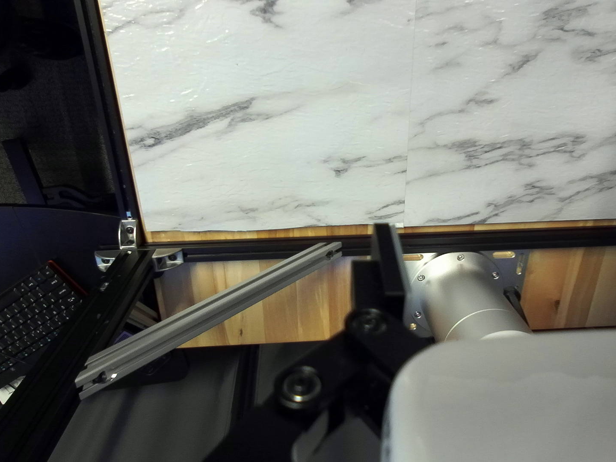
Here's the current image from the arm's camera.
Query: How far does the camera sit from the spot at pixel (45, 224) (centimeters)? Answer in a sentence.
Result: The z-distance from the camera to the spot at pixel (45, 224) is 73.6 cm.
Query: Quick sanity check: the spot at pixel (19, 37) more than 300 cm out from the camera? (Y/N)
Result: N
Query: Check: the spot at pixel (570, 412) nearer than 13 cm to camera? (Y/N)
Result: Y
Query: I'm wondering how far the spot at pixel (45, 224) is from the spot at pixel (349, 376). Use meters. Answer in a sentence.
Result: A string stretched from the spot at pixel (349, 376) to the spot at pixel (45, 224) would measure 0.768 m.
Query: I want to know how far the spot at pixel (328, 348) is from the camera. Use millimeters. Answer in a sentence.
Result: The spot at pixel (328, 348) lies at roughly 102 mm from the camera.
